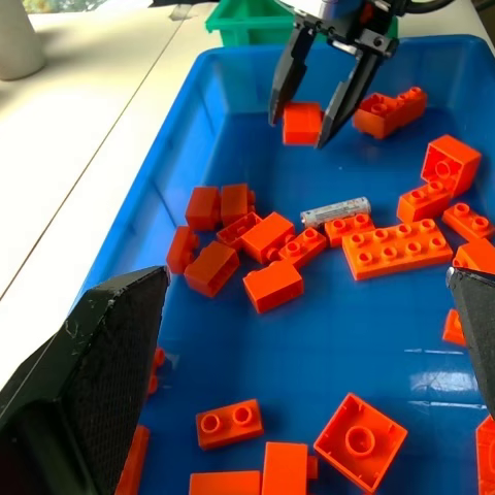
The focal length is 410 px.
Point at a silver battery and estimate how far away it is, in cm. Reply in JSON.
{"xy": [315, 217], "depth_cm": 25.8}
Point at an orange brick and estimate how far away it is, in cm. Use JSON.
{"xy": [227, 425], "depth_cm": 18.5}
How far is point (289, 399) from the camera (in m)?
0.199
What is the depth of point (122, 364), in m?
0.071
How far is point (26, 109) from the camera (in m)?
0.437
